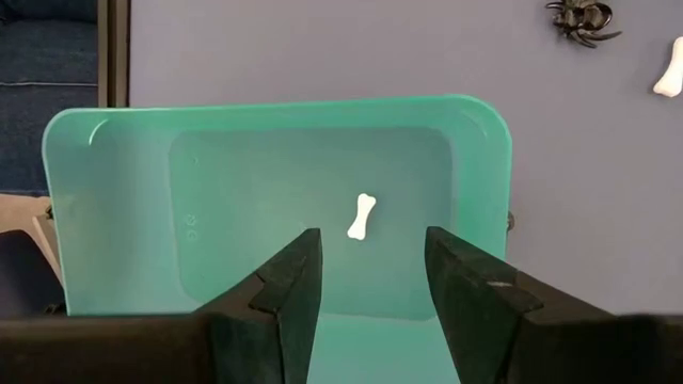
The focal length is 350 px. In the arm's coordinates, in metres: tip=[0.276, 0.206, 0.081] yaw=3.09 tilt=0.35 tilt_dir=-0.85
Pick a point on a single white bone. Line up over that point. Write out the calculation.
Single white bone: pixel (363, 217)
Spot straight below the gripper: (395, 209)
Error right in the image ≈ -0.017 m
Error up in the image ≈ -0.005 m
Image right, in the arm's axes = (cos(yaw), sin(yaw)) = (cos(3.09), sin(3.09)) = (-0.999, 0.052)
Image up, in the arm's axes = (-sin(yaw), cos(yaw)) = (-0.052, -0.999)
Move = error right × image right + error up × image up = -0.017 × (-0.999, 0.052) + (-0.005) × (-0.052, -0.999) = (0.017, 0.004) m
Goal = tip + move = (0.276, 0.206) + (0.017, 0.004) = (0.293, 0.210) m
Distance to move = √(0.017² + 0.004²) = 0.017 m
Already lined up (within 0.02 m)? 0.017 < 0.02, so yes
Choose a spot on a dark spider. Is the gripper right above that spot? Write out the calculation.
Dark spider: pixel (582, 17)
Spot straight below the gripper: (395, 209)
Error right in the image ≈ 0.082 m
Error up in the image ≈ 0.092 m
Image right, in the arm's axes = (cos(yaw), sin(yaw)) = (cos(3.09), sin(3.09)) = (-0.999, 0.052)
Image up, in the arm's axes = (-sin(yaw), cos(yaw)) = (-0.052, -0.999)
Move = error right × image right + error up × image up = 0.082 × (-0.999, 0.052) + 0.092 × (-0.052, -0.999) = (-0.087, -0.088) m
Goal = tip + move = (0.276, 0.206) + (-0.087, -0.088) = (0.189, 0.118) m
Distance to move = √((-0.087)² + (-0.088)²) = 0.124 m
Lined up (within 0.02 m)? 0.124 ≥ 0.02, so no
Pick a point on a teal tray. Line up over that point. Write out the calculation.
Teal tray: pixel (117, 182)
Spot straight below the gripper: (395, 209)
Error right in the image ≈ -0.149 m
Error up in the image ≈ 0.013 m
Image right, in the arm's axes = (cos(yaw), sin(yaw)) = (cos(3.09), sin(3.09)) = (-0.999, 0.052)
Image up, in the arm's axes = (-sin(yaw), cos(yaw)) = (-0.052, -0.999)
Move = error right × image right + error up × image up = -0.149 × (-0.999, 0.052) + 0.013 × (-0.052, -0.999) = (0.148, -0.021) m
Goal = tip + move = (0.276, 0.206) + (0.148, -0.021) = (0.424, 0.185) m
Distance to move = √(0.148² + (-0.021)²) = 0.149 m
Already lined up (within 0.02 m)? 0.149 ≥ 0.02, so no
